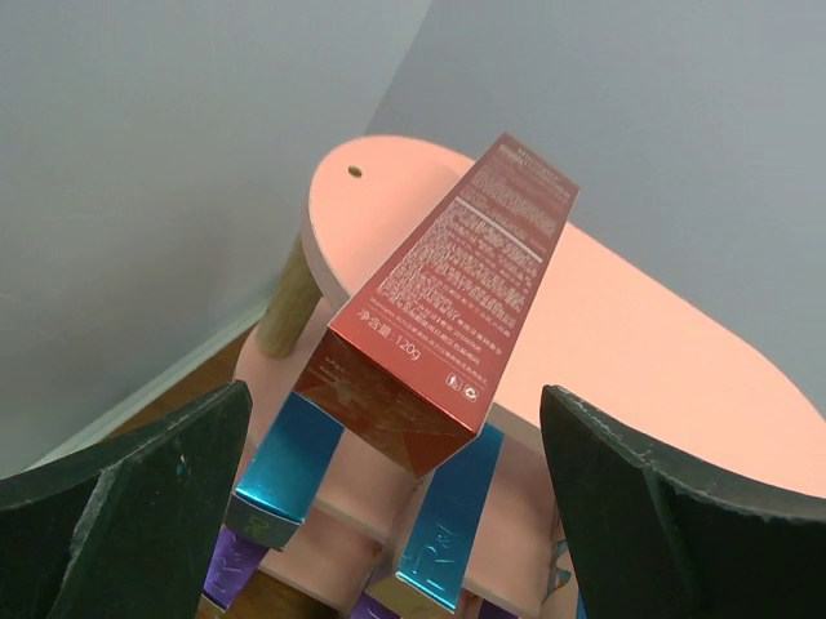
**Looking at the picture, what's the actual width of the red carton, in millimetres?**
About 53mm

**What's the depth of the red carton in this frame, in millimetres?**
About 152mm

